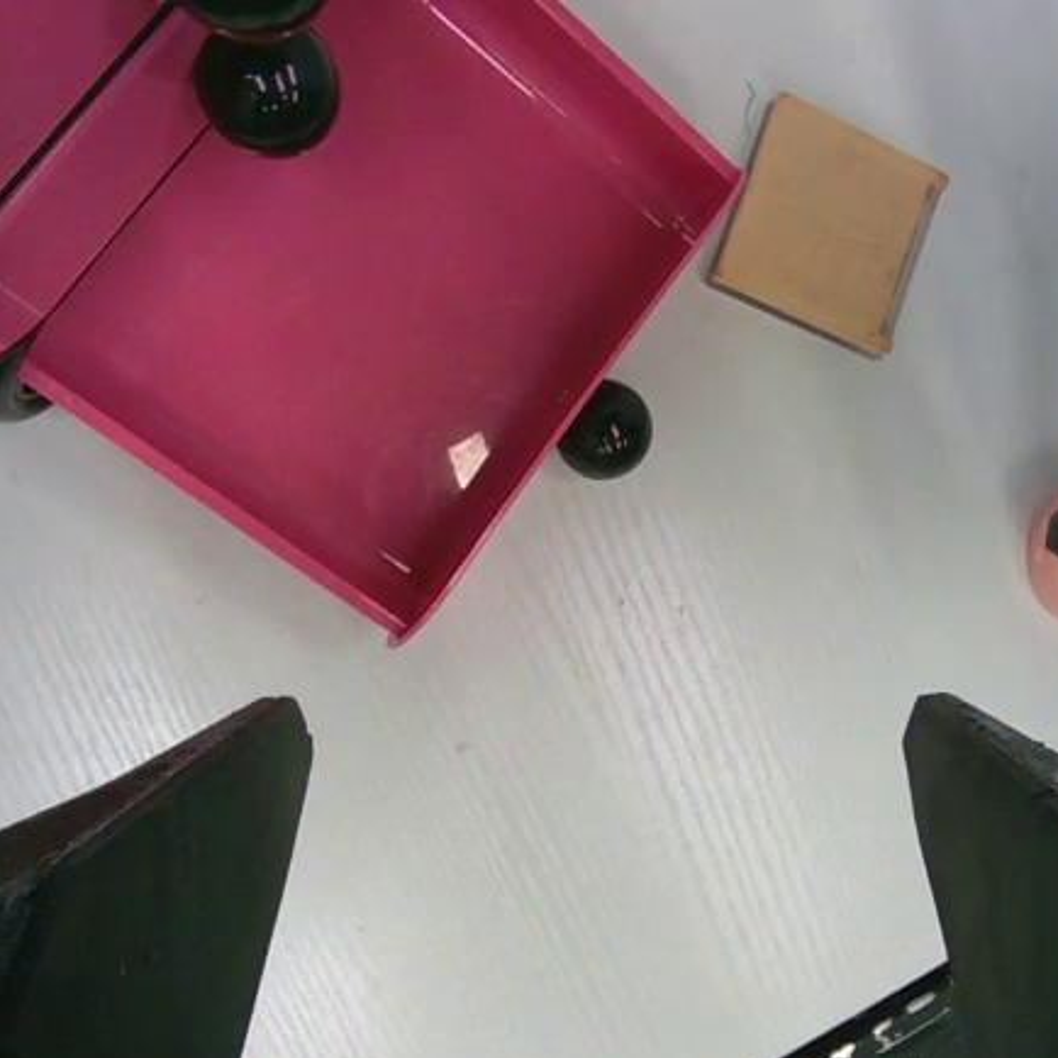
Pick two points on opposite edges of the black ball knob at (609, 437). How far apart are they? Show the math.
True size ≈ 2.9 cm
Opposite edges: (583, 474), (640, 395)
Size in the image = √((640 − 583)² + (474 − 395)²) = 97 px
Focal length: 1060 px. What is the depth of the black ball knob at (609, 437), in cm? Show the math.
Depth = focal length × true size / size in the image = 1060 × 2.9 / 97 = 31.7 cm
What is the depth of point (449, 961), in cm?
33.8
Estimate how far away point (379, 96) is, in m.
0.315
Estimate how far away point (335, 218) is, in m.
0.313
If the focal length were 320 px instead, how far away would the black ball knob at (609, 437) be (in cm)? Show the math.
Depth = focal length × true size / size in the image = 320 × 2.9 / 97 = 9.6 cm
